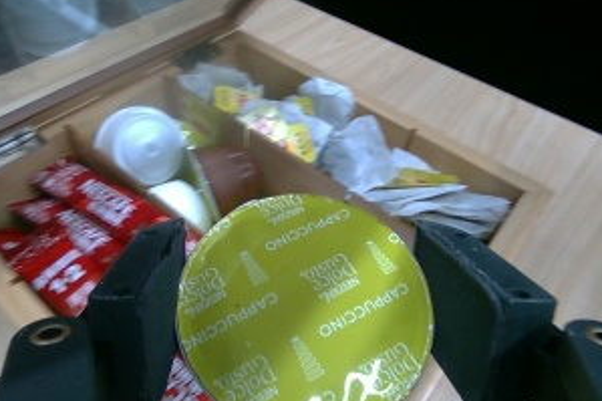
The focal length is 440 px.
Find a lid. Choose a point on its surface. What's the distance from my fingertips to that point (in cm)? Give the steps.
Where the fingertips would meet: pixel (293, 256), depth ~ 11.4 cm
Lid: pixel (305, 317), depth ~ 7.8 cm
Ahead = object depth - fingertip depth = 7.8 - 11.4 = -3.6 cm
Right of the fingertips ~ -0.1 cm
Down from the fingertips ~ 0.8 cm
Total distance = sqrt(ahead**2 + right**2 + down**2) = sqrt((-3.6)**2 + (-0.1)**2 + 0.8**2) = 3.7 cm
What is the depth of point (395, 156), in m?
0.24
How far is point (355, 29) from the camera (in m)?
0.48
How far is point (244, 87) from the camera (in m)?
0.30
